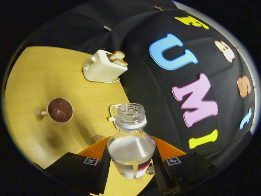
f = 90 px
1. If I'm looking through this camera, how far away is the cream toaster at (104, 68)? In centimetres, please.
It's 37.9 centimetres away.
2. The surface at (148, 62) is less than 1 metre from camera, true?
yep
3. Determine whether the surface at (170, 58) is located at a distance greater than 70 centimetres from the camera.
nope
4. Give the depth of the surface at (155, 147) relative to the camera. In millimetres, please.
96 millimetres or so.
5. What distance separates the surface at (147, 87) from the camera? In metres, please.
Maybe 0.625 metres.
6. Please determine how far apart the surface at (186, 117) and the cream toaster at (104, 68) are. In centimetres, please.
Roughly 62.1 centimetres in a straight line.
